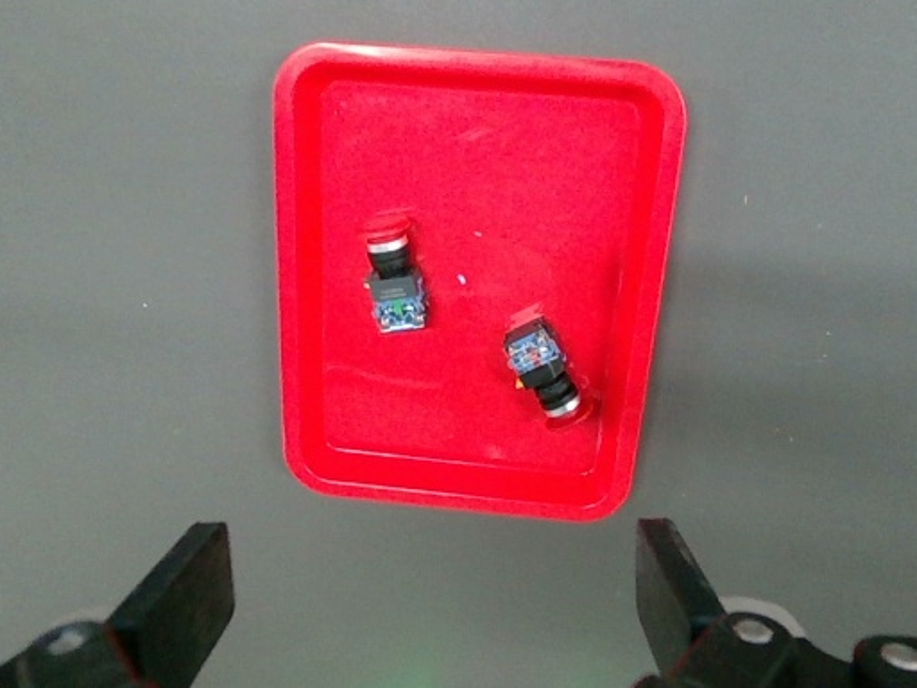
Relative to where the jaws point in the wrist view, the red tray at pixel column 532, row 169 is 0.126 m up.
Measured left/right from the fingertips, the red tray sits 0.046 m to the right.
Moving straight along its axis, the tool tip reaches the level of the red tray after 0.322 m.
